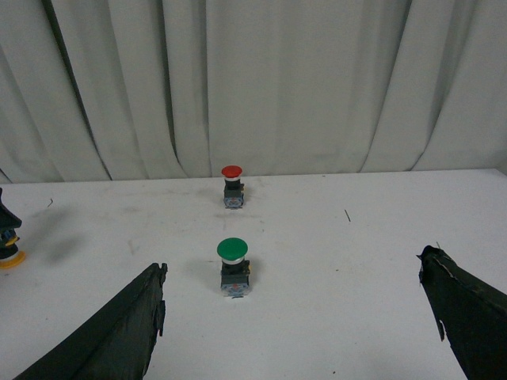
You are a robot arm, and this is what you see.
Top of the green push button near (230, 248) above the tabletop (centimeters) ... 8
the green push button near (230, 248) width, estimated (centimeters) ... 4
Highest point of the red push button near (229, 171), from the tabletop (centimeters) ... 8
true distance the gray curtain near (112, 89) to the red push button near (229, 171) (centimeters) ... 27
